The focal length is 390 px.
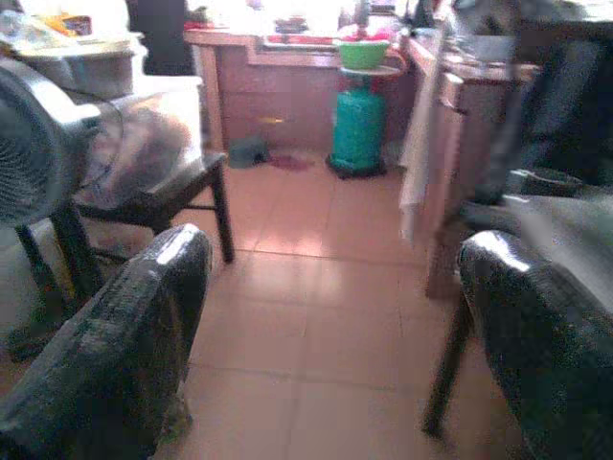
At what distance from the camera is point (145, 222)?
0.900 metres

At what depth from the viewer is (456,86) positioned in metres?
0.963

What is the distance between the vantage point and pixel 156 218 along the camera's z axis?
2.965 ft

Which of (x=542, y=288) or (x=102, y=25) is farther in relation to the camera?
(x=102, y=25)

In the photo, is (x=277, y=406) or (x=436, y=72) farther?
(x=436, y=72)

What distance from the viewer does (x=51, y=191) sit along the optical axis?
0.577 metres

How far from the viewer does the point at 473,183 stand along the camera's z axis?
1.049 meters

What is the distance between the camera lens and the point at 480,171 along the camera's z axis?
1027mm

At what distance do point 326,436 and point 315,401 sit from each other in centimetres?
8.7

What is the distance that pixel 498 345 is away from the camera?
8.1 centimetres

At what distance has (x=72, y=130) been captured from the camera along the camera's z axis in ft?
1.898

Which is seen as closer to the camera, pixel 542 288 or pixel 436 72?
pixel 542 288

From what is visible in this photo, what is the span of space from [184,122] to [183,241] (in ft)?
3.470

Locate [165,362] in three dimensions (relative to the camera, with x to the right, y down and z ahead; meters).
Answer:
(-0.026, 0.025, 0.071)

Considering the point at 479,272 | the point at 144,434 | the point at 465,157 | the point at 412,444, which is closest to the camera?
the point at 144,434

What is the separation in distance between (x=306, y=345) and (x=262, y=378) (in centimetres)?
15.2

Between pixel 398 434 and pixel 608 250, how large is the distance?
0.775 metres

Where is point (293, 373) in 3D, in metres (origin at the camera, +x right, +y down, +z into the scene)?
(-0.032, 0.382, 0.993)

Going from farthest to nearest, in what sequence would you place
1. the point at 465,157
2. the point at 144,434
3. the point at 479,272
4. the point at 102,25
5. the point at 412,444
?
the point at 102,25
the point at 465,157
the point at 412,444
the point at 479,272
the point at 144,434

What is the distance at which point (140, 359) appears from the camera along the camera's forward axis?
6.2 cm

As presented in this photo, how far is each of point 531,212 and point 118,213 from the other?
33.27 inches

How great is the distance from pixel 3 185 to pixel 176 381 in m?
0.659

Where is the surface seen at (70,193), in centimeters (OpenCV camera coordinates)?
(-36.3, -4.9, 59.3)
